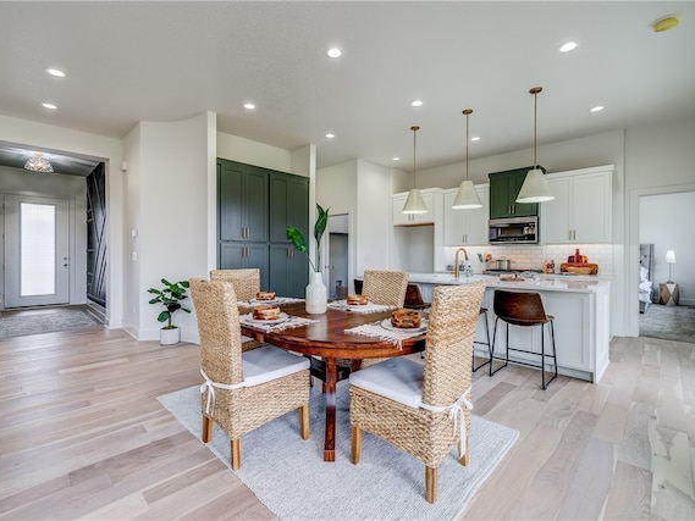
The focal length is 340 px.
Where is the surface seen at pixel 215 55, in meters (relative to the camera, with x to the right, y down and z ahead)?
(-1.11, -1.73, 2.86)

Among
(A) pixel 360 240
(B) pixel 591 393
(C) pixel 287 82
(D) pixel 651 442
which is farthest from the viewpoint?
(A) pixel 360 240

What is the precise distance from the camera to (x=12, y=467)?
1803 millimetres

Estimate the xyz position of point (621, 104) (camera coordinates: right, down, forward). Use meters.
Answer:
(3.04, -1.74, 3.82)

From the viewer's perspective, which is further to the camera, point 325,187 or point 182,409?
point 325,187

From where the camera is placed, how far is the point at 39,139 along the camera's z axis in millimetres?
4316

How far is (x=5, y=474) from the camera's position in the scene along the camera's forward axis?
175cm

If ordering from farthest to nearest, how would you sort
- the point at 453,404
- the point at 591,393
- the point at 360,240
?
the point at 360,240 > the point at 591,393 > the point at 453,404

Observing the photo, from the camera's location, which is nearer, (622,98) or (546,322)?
(546,322)

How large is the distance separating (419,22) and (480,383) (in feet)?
9.60

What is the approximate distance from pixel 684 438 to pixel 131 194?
6.02 metres

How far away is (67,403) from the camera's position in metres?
2.56

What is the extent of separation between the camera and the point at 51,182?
702 centimetres

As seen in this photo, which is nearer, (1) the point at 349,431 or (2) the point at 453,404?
(2) the point at 453,404

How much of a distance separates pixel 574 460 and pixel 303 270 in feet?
13.0

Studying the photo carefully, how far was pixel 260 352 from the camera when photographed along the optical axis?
228 centimetres

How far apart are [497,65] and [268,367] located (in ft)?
10.2

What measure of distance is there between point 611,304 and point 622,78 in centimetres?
298

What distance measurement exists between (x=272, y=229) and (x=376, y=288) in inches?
91.6

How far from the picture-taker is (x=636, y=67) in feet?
10.0

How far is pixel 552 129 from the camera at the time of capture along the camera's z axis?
4617 millimetres

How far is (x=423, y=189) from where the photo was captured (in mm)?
6323

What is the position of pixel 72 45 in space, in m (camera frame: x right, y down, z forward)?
(-2.19, -1.71, 2.69)
